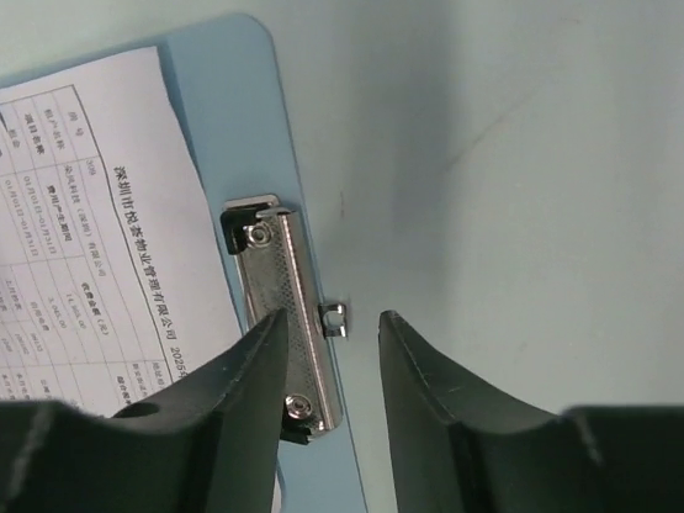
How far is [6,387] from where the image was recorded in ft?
0.825

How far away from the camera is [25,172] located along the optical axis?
0.679ft

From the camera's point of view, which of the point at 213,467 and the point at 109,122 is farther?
the point at 109,122

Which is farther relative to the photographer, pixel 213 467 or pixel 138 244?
pixel 138 244

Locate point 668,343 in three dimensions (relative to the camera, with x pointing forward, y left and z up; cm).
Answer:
(17.6, -11.8, -3.1)

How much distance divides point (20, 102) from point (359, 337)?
0.552 ft

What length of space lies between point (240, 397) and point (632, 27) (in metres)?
0.156

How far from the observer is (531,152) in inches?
6.30

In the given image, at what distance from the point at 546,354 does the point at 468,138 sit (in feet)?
0.279

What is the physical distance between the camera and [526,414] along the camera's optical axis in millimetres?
73

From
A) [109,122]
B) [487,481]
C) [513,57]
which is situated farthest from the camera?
[109,122]

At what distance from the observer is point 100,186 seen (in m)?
0.201

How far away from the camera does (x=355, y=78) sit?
0.162 m

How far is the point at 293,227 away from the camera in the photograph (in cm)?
18.1

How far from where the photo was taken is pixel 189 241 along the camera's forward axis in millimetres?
199

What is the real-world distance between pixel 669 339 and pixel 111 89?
0.746 ft

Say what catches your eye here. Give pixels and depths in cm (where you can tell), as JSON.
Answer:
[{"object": "pale-blue folder", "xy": [232, 101], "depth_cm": 17.5}, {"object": "metal clip", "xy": [287, 323]}, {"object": "files", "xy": [47, 212], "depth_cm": 21.0}]

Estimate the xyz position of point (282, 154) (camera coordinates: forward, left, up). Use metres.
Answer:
(0.176, 0.022, 0.037)
